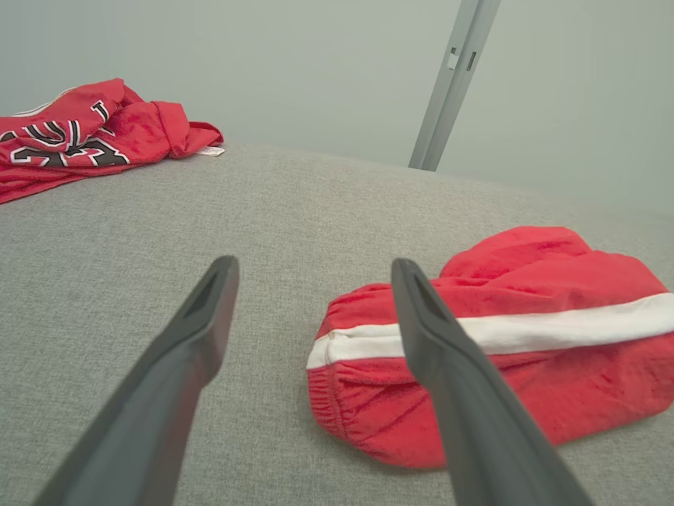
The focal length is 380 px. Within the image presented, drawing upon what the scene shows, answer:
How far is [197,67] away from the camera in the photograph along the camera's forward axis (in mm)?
714

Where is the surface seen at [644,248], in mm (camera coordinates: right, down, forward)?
(353, -6, 460)

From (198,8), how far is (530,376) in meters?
0.765

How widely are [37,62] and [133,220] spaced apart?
66.3cm

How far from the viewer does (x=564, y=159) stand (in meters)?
0.908

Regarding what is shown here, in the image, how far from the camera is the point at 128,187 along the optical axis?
0.333m

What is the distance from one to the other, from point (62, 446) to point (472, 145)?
2.922 feet

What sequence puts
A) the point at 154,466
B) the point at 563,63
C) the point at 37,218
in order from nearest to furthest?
the point at 154,466 → the point at 37,218 → the point at 563,63

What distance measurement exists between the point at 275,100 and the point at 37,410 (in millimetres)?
709

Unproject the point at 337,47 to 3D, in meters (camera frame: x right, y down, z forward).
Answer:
(0.001, -0.392, 0.721)

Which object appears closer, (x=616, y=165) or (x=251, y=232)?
(x=251, y=232)

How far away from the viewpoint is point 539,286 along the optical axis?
229 millimetres

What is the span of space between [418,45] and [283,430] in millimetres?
750

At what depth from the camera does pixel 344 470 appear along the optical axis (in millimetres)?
192

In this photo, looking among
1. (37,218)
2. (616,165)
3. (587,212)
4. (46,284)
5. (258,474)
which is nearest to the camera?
(258,474)

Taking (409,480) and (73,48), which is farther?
(73,48)

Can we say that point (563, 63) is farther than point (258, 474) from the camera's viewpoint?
Yes

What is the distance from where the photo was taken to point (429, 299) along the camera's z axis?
0.092m

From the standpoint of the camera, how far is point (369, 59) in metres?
0.740

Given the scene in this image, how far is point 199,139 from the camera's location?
16.82 inches

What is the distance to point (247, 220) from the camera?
0.323 metres

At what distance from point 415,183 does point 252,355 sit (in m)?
0.327

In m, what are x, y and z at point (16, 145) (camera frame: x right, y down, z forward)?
(-0.281, -0.095, 0.304)
